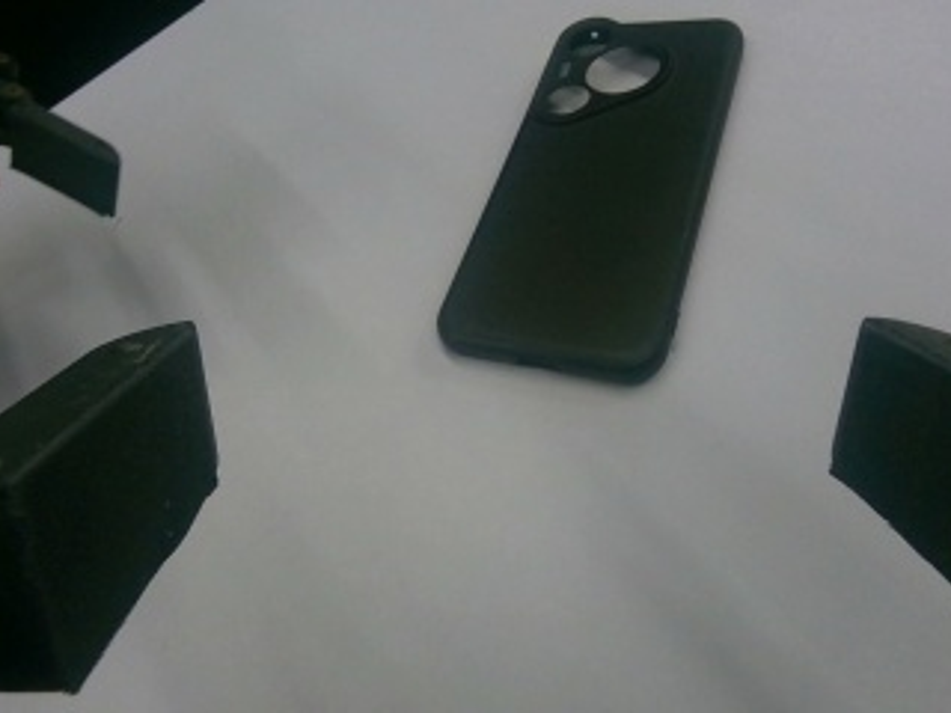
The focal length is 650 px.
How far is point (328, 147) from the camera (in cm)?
30.4
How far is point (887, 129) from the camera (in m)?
0.219
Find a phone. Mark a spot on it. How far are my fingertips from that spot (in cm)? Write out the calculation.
Where the fingertips would meet: pixel (528, 393), depth ≈ 11.2 cm
Phone: pixel (592, 200), depth ≈ 22.6 cm
Ahead = object depth - fingertip depth = 22.6 - 11.2 = 11.4 cm
Right of the fingertips ≈ 3.2 cm
Down from the fingertips ≈ -6.1 cm
Distance = √(ahead² + right² + down²) = √(11.4² + 3.2² + (-6.1)²) = 13.3 cm
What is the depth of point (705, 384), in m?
0.190
